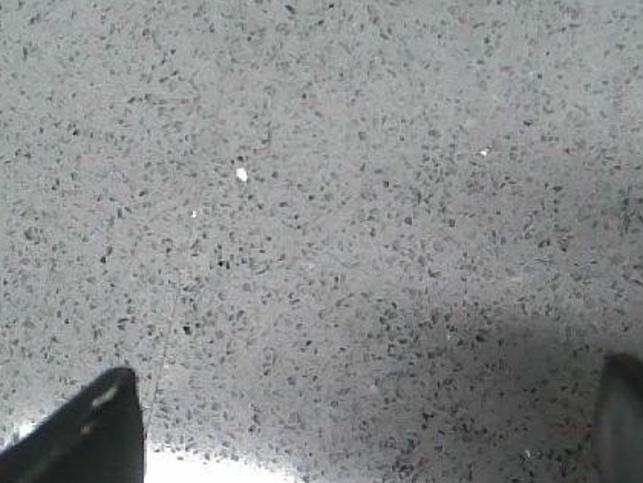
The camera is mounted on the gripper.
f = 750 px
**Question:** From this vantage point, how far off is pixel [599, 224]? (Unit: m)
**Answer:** 0.241 m.

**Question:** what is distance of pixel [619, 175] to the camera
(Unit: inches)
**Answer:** 9.6 in.

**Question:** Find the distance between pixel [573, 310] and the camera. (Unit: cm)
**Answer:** 23.8 cm.

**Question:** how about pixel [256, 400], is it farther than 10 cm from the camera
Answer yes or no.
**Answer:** Yes.

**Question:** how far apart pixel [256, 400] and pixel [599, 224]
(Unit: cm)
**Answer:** 12.5 cm.

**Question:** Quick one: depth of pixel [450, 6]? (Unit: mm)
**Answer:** 262 mm.

